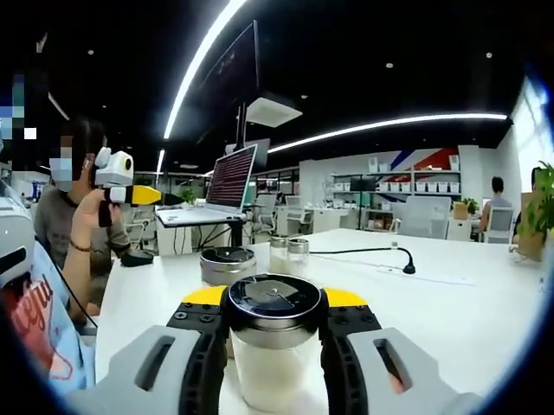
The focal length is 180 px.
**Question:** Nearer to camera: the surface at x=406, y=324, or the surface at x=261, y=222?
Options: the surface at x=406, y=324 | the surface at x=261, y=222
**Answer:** the surface at x=406, y=324

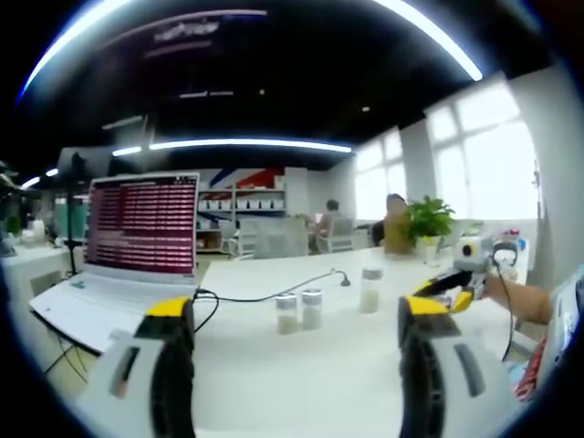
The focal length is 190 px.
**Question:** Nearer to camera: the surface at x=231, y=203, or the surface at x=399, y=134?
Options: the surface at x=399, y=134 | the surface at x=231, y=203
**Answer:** the surface at x=399, y=134

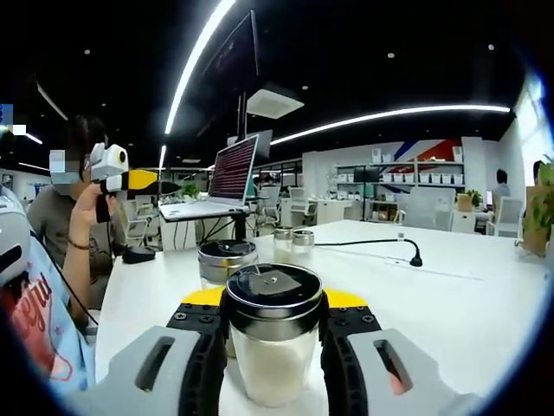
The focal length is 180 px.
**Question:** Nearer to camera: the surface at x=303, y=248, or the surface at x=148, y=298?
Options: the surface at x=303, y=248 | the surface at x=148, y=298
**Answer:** the surface at x=148, y=298

